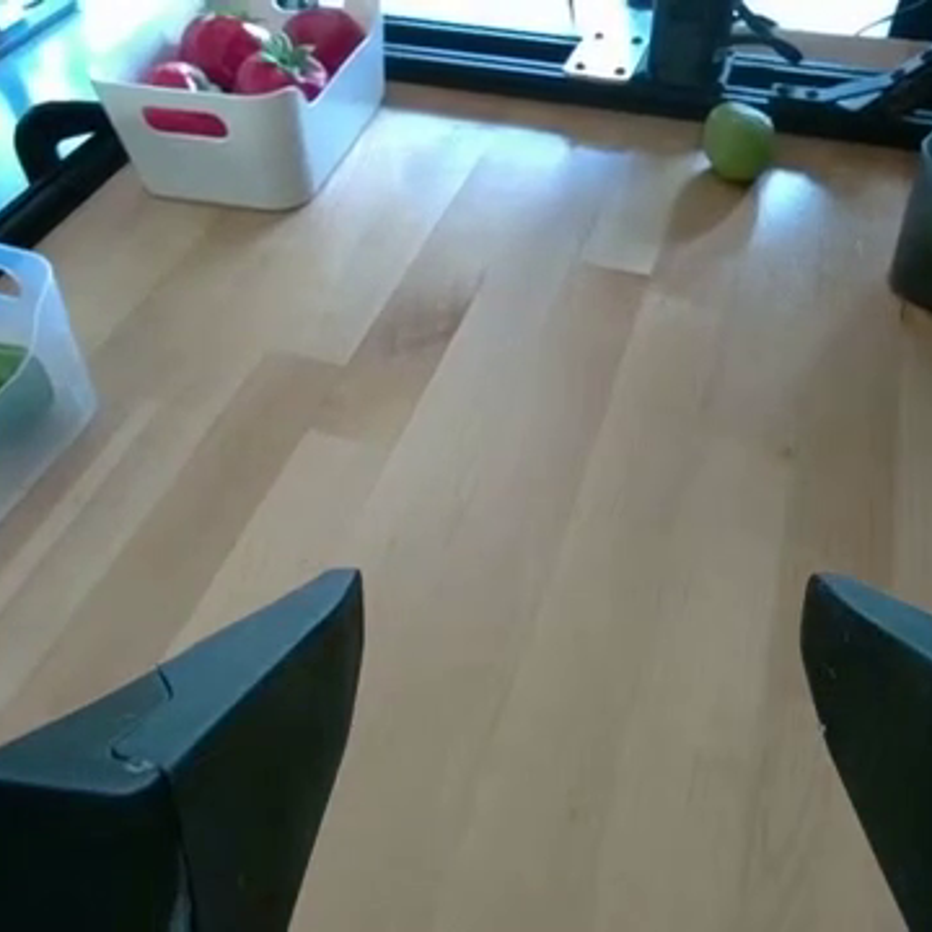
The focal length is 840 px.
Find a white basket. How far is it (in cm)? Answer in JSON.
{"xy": [262, 166], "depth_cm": 53.4}
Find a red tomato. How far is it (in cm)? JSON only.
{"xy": [210, 50], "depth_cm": 57.3}
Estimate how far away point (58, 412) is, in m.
0.414
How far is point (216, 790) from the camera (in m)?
0.076
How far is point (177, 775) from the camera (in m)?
0.067
